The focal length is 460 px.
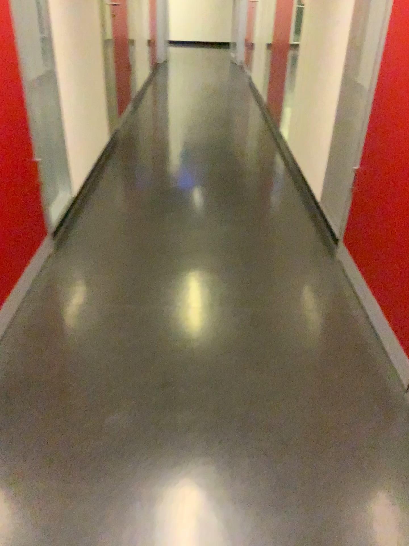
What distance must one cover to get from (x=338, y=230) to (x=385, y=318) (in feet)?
2.28

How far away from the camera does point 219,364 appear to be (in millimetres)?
1697

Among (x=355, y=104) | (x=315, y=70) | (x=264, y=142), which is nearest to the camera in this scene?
(x=355, y=104)

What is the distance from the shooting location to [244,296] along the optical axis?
6.84 ft

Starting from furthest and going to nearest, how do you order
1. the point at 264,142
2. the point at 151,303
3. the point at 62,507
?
the point at 264,142 → the point at 151,303 → the point at 62,507

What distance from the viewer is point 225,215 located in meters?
2.85

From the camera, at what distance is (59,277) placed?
85.2 inches

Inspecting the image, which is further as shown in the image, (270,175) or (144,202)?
(270,175)

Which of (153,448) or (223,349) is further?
(223,349)

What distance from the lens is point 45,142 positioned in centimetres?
256

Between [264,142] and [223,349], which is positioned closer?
[223,349]

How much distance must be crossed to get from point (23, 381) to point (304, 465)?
98 cm

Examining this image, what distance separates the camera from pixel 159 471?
51.7 inches

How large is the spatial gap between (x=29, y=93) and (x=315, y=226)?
5.79 ft

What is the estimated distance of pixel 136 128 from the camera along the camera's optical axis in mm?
4496

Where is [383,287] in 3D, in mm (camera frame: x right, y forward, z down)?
(718, 1820, 83)

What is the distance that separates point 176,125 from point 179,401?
361 centimetres

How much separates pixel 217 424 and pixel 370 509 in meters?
0.49

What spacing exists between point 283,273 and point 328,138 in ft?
2.92

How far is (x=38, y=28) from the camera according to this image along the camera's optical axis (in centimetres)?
231

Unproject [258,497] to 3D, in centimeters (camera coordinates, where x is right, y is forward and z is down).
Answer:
(15, 125, 63)

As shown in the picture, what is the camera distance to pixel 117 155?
3756 mm

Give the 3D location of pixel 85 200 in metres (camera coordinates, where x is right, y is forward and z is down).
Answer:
(-0.77, 2.97, -0.43)
